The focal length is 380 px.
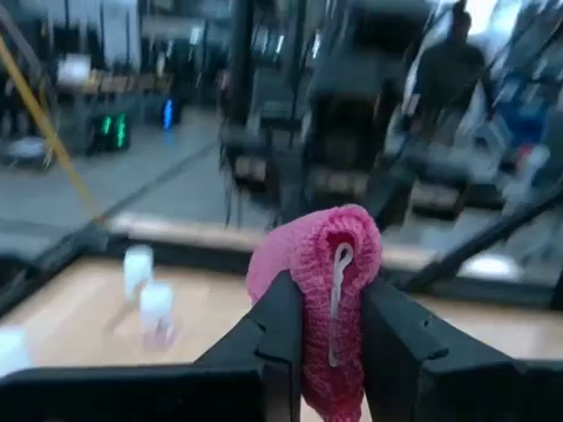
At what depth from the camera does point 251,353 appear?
61 mm

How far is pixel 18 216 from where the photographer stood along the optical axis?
2.713 m

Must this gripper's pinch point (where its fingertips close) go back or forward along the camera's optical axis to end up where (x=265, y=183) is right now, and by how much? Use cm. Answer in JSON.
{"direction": "forward", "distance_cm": 17.1}

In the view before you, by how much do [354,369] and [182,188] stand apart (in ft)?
12.024

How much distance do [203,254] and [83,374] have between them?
55.6 centimetres

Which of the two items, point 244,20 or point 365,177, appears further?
point 244,20

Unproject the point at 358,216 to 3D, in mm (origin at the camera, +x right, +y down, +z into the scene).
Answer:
(20, 1, 98)

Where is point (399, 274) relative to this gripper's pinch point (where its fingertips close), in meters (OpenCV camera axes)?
(0.160, 0.073, 0.441)

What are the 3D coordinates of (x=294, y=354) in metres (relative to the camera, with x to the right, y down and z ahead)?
(0.002, 0.024, 0.062)

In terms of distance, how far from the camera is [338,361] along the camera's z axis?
0.289 feet

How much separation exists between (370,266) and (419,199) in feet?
0.628

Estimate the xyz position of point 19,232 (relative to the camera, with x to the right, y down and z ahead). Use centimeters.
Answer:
(-170.5, 14.3, 249.3)

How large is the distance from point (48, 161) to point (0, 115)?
0.621m

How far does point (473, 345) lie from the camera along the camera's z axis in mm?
61

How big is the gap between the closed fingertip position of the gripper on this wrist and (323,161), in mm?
173

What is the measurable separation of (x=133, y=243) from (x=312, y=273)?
556mm

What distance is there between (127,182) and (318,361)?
3828 mm

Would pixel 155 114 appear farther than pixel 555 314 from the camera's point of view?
Yes

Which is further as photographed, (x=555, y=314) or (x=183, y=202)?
(x=183, y=202)

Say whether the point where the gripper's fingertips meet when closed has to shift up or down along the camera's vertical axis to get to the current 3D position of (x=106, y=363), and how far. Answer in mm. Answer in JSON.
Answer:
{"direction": "down", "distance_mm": 139}

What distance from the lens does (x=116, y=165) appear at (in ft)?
13.598

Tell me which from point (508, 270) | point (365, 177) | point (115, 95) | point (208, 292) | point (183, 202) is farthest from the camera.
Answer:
point (115, 95)

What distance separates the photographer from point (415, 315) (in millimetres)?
73

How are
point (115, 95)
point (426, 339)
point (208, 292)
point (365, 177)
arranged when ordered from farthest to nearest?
1. point (115, 95)
2. point (208, 292)
3. point (365, 177)
4. point (426, 339)

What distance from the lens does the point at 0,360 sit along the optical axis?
12.02 inches

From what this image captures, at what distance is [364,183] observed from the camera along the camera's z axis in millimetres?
264

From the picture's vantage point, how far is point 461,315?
0.503 meters
